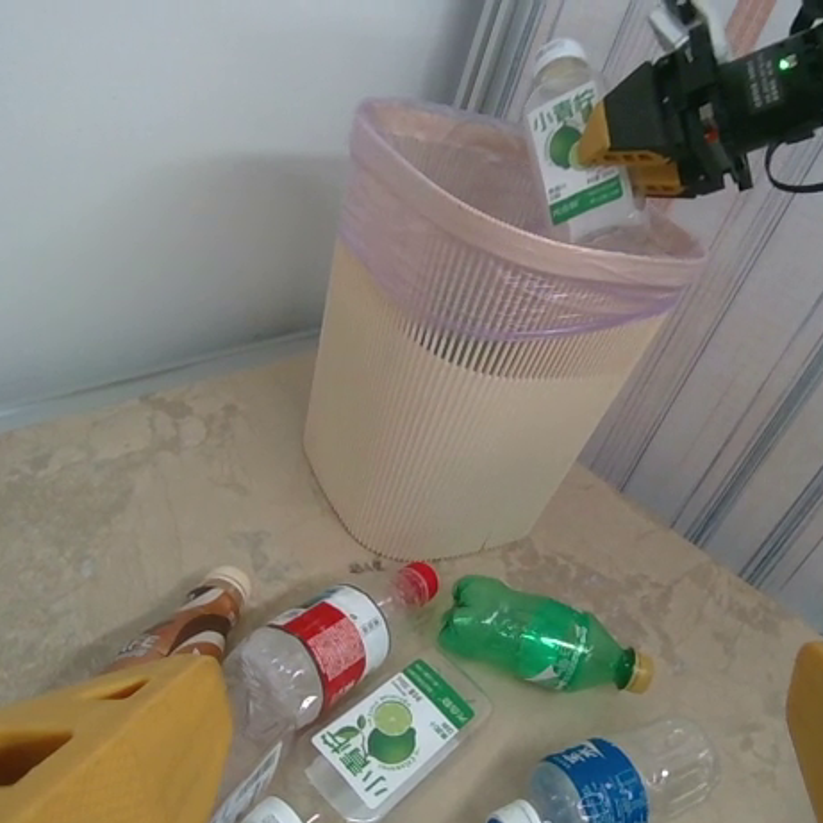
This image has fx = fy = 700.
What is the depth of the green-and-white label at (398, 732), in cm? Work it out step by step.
Real span ≈ 5.1 cm
Opposite edges: (368, 696), (424, 763)
Span in the image = sqrt((424 - 368)^2 + (763 - 696)^2) = 87 px
Depth = focal length * real span / span in the image = 700 * 5.1 / 87 = 41.0 cm
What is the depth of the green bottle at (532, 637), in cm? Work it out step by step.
Real span ≈ 15.8 cm
Opposite edges: (450, 607), (650, 680)
Span in the image = sqrt((650 - 450)^2 + (680 - 607)^2) = 213 px
Depth = focal length * real span / span in the image = 700 * 15.8 / 213 = 51.9 cm
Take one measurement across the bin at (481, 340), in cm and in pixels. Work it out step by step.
Real span ≈ 24.0 cm
Opposite edges: (332, 271), (593, 429)
Span in the image = sqrt((593 - 332)^2 + (429 - 271)^2) = 305 px
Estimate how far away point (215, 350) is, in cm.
80.5
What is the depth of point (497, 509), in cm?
57.9
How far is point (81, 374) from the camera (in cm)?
68.5
